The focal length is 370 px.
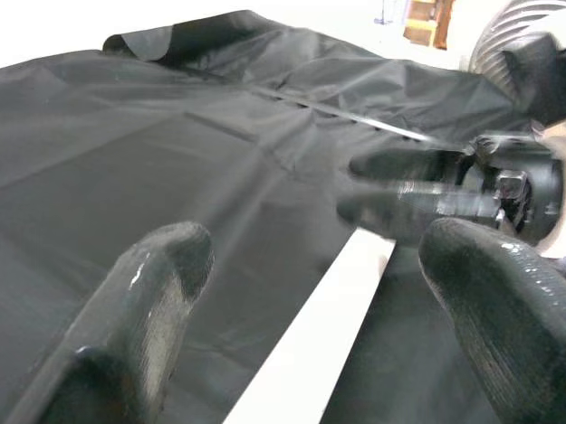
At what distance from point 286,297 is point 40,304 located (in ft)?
0.392

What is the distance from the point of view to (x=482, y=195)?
16.8 centimetres

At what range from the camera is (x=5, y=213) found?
225mm

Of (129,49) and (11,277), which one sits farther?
(129,49)

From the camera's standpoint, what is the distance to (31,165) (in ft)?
0.874

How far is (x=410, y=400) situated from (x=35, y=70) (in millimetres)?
468

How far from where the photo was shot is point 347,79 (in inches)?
18.47

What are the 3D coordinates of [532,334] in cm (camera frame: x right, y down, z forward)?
(4.2, 2.0, 6.1)

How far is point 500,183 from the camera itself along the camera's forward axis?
0.170m

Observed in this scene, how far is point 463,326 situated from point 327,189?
0.202 metres

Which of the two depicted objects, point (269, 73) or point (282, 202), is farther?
point (269, 73)

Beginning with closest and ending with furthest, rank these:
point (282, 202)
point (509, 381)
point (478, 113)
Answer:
point (509, 381) → point (282, 202) → point (478, 113)

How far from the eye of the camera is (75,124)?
32.0 centimetres

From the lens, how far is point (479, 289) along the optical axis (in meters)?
0.075

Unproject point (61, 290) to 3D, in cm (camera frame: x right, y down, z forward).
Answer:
(-11.1, 3.9, 18.4)

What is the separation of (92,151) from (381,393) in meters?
0.265

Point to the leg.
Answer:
[309, 350]

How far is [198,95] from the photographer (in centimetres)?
40.3
